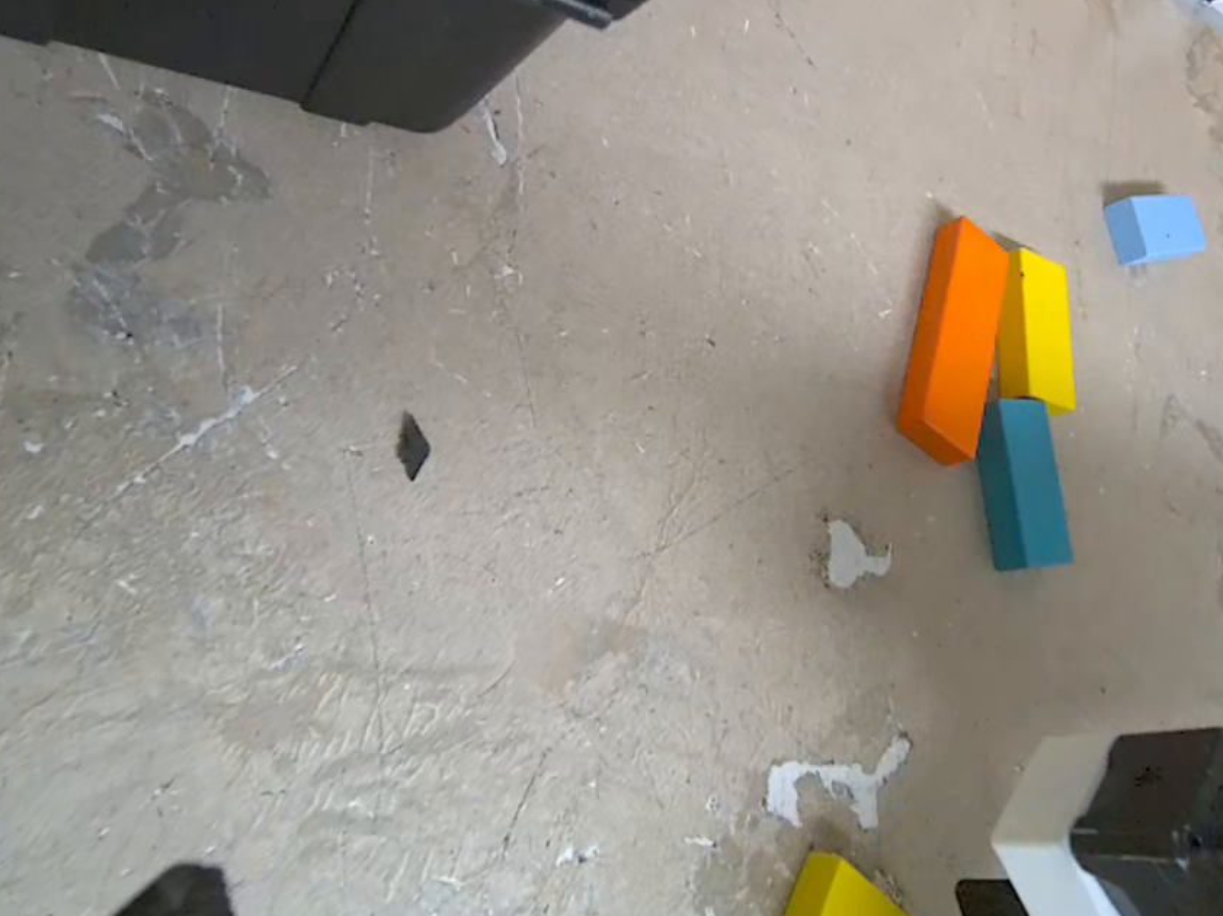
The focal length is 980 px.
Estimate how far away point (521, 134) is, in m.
0.289
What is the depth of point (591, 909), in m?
0.247
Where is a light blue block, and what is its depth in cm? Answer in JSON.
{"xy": [1158, 226], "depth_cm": 47.3}
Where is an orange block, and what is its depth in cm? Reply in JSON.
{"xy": [954, 348], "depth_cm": 36.2}
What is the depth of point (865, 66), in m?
0.395
